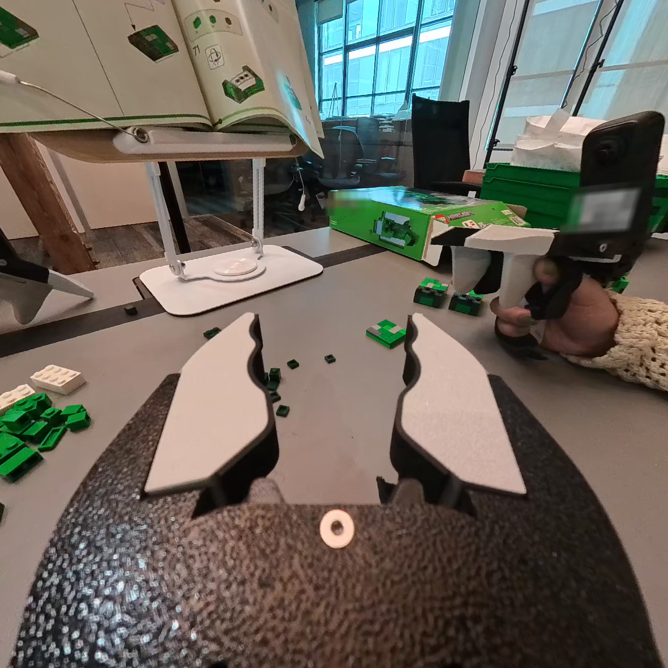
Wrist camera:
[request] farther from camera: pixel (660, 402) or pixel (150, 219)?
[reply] Pixel (150, 219)
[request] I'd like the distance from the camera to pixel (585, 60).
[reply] About 2825 millimeters
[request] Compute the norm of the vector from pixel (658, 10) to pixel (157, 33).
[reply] About 4551 millimeters
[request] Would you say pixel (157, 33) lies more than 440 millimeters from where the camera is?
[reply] No
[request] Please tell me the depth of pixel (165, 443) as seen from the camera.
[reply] About 68 millimeters
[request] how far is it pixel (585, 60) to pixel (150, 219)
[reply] About 4855 millimeters
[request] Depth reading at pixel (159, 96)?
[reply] About 245 millimeters
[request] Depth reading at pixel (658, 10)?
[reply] About 2465 millimeters
